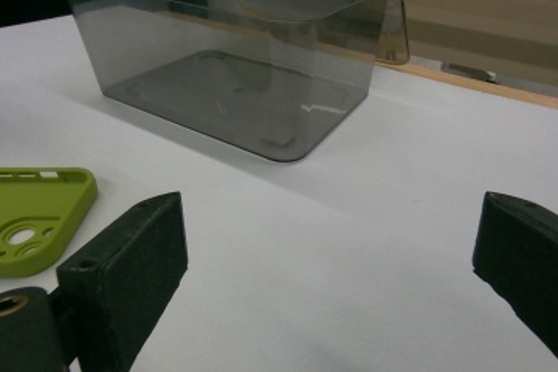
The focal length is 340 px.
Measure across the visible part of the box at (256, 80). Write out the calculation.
Physical span ≈ 25.0 cm
Edges: (98, 80), (369, 80)
Span in pixels = 369 - 98 = 271 px
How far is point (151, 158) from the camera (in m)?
0.247
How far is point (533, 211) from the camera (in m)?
0.080
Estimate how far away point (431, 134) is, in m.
0.294
